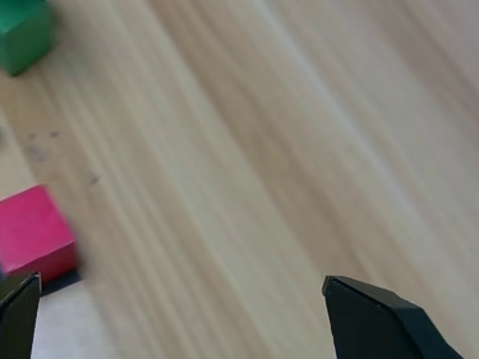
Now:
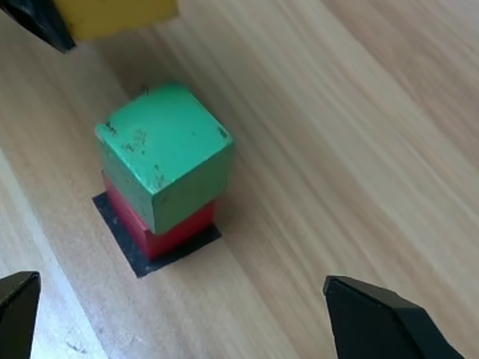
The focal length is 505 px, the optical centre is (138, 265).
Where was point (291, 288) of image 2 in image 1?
[137, 330]
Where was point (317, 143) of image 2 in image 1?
[175, 206]
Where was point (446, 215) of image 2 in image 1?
[270, 279]
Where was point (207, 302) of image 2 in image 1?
[62, 336]
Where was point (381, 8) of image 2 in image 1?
[244, 96]
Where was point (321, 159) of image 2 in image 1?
[177, 220]
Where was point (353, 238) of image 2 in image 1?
[193, 291]
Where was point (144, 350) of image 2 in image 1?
out of view
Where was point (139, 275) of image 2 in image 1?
hidden
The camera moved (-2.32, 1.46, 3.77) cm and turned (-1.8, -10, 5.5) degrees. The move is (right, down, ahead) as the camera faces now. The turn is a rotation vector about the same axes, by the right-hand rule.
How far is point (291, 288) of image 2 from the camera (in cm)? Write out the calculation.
In image 1: (137, 330)
Lens distortion: small
With the camera's turn undone = (137, 330) rotated by (1.8, 10, -5.5) degrees = (231, 310)
Parallax in x = 231 - 291 = -60 px
Pixels from centre = 231 - 138 = 93 px
Depth = (focal length × move right - pixels from centre × move ahead) / parallax = (505 × (-2.32) - 93 × 3.77) / (-60) = (-1171.6 - 350.61) / (-60) = -1522.21 / (-60) = 25.4 cm
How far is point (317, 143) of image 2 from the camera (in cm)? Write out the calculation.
In image 1: (175, 206)
Lens distortion: small
With the camera's turn undone = (175, 206) rotated by (1.8, 10, -5.5) degrees = (259, 180)
Parallax in x = 259 - 317 = -58 px
Pixels from centre = 259 - 138 = 121 px
Depth = (focal length × move right - pixels from centre × move ahead) / parallax = (505 × (-2.32) - 121 × 3.77) / (-58) = (-1171.6 - 456.17) / (-58) = -1627.77 / (-58) = 28.1 cm
